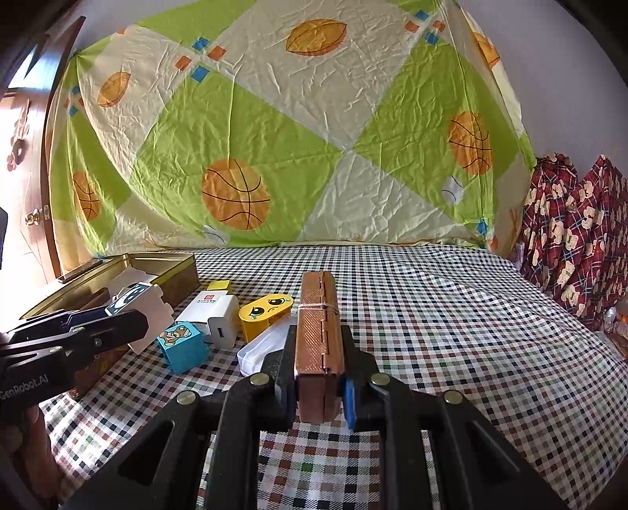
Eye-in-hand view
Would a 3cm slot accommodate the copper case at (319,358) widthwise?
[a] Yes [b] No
a
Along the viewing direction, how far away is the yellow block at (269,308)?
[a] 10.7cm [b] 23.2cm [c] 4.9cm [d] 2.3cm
b
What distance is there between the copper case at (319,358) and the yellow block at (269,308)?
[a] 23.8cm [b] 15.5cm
b
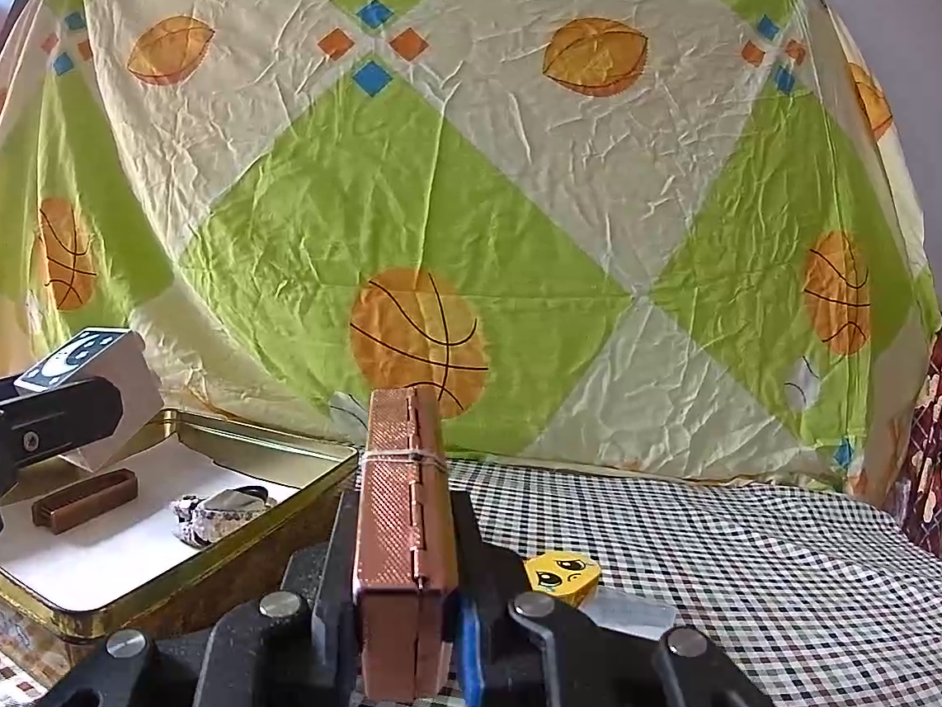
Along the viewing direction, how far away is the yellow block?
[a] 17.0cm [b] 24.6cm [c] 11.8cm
b
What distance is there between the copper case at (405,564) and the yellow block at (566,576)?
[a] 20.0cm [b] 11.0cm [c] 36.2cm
a
